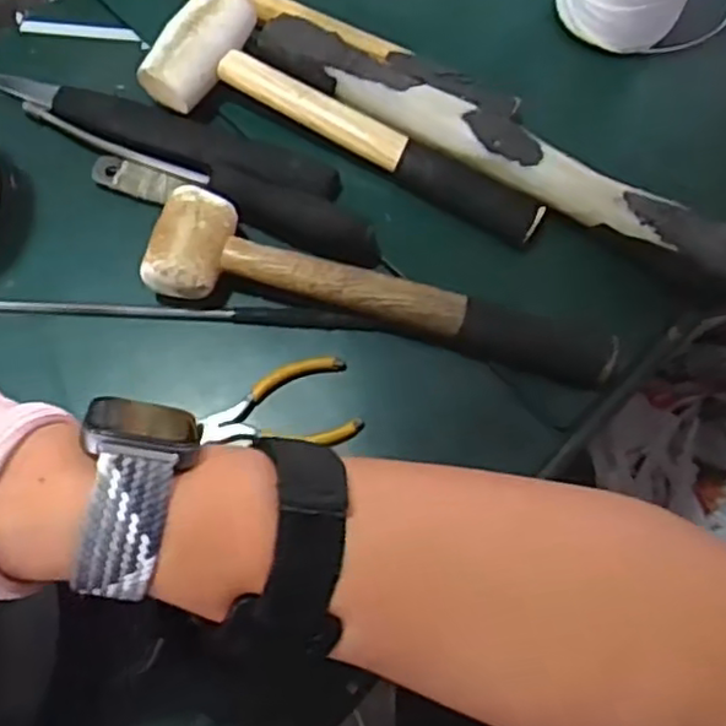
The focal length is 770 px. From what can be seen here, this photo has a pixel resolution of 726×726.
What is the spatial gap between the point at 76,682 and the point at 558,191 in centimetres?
35.6

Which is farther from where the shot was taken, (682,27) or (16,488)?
(682,27)

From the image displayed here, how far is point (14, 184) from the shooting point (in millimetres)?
472

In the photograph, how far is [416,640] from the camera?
0.904 ft

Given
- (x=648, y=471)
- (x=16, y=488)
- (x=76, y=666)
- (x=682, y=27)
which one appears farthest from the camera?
(x=648, y=471)

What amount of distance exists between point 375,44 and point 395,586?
35.4cm

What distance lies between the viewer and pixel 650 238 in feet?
1.429

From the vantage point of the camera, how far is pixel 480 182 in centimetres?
45.3

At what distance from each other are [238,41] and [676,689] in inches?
16.56

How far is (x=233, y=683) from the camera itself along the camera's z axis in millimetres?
374

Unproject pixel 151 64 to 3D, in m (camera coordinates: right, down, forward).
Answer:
(-0.131, -0.185, 0.457)

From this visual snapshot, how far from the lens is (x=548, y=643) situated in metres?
0.260

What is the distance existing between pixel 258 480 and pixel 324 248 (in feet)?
0.803

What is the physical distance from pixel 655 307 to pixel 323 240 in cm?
19.7

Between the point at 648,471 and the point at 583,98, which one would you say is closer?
the point at 583,98

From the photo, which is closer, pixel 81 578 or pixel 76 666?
pixel 81 578

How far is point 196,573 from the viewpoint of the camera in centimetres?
22.2

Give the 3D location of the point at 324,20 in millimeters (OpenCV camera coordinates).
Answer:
(-25, -223, 486)

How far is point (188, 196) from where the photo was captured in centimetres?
42.4

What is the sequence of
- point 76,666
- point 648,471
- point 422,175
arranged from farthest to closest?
point 648,471, point 422,175, point 76,666

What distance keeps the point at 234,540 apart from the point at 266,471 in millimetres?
22

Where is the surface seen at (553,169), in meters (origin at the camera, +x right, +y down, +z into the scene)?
(0.108, -0.112, 0.448)

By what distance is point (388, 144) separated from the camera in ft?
1.510
